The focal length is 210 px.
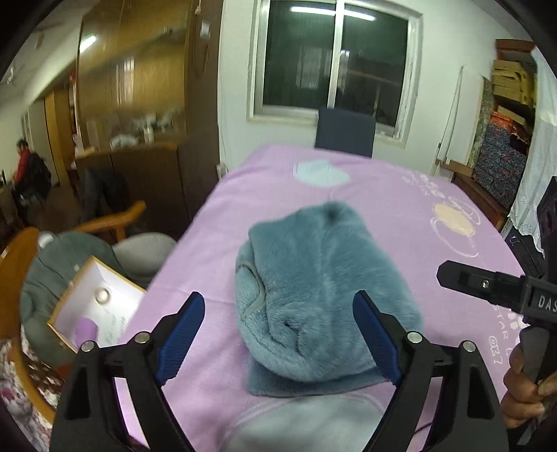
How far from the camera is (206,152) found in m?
1.317

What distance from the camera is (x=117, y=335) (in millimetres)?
378

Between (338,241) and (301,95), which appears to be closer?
(338,241)

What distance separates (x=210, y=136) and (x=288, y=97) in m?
0.644

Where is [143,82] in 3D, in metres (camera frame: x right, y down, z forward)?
(-0.931, -1.059, 0.957)

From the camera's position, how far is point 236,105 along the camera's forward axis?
1313 mm

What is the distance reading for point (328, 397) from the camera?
16.7cm

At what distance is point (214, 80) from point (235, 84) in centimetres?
15.4

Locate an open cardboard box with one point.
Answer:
(94, 306)

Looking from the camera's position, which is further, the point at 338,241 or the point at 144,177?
the point at 144,177

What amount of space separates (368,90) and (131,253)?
168.4 centimetres

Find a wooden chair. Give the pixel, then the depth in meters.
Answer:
[115, 219], 0.501 meters

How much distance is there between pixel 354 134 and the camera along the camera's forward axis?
4.129ft

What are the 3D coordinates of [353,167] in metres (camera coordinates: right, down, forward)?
(0.244, -0.226, 0.652)

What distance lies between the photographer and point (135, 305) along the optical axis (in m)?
0.437

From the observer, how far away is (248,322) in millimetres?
160

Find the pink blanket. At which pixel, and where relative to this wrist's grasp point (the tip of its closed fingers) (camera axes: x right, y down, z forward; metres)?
(400, 216), offset (0.289, -0.083, 0.322)

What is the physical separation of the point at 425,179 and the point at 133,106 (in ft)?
6.279

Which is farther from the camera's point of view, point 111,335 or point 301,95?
point 301,95

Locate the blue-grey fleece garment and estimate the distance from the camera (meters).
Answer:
(324, 296), 0.179 meters

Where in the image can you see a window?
(336, 61)

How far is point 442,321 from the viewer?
0.234 meters

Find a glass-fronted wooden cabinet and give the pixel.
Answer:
(136, 70)
